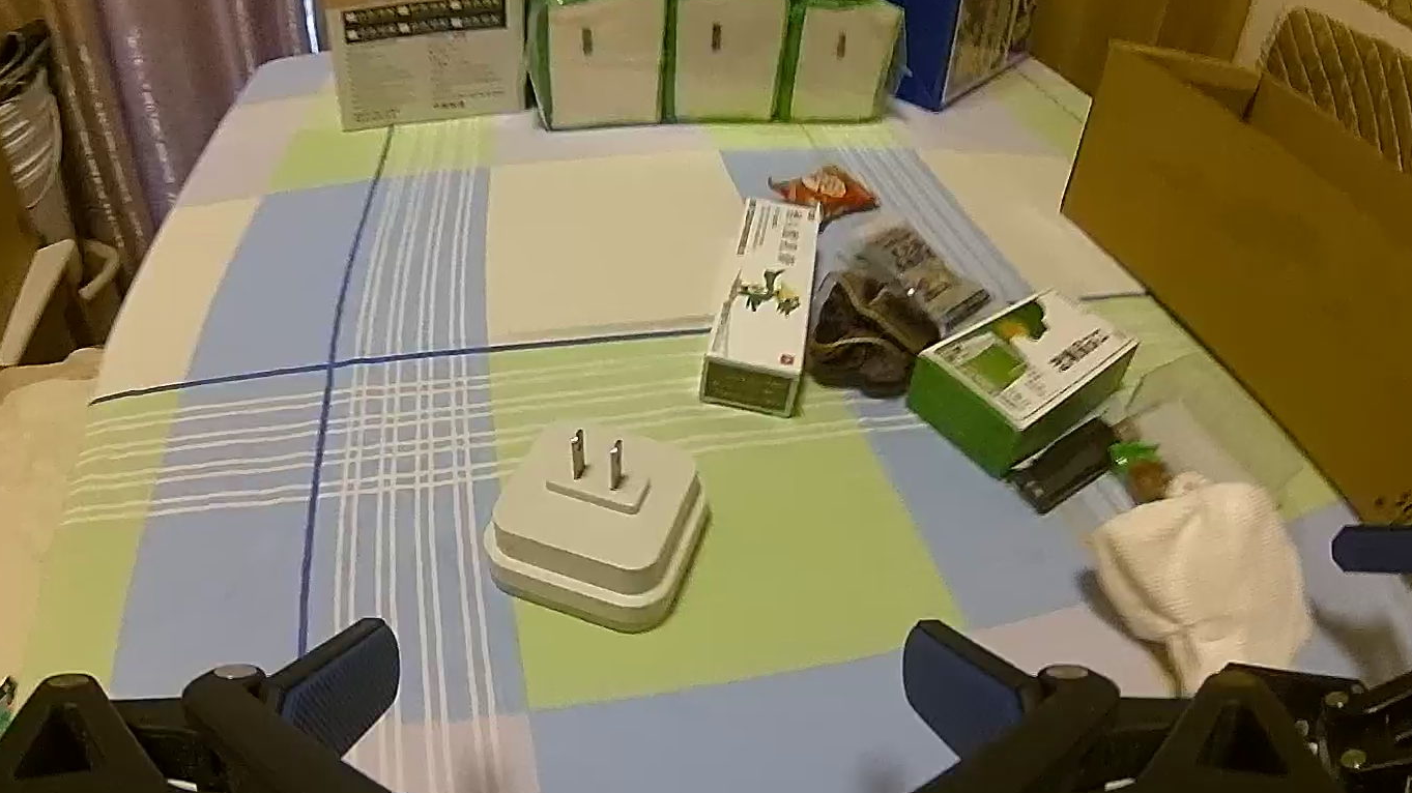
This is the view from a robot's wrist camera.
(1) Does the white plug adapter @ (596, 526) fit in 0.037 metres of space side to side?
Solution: no
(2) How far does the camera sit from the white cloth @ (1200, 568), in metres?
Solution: 0.214
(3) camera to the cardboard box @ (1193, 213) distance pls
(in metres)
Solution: 0.347
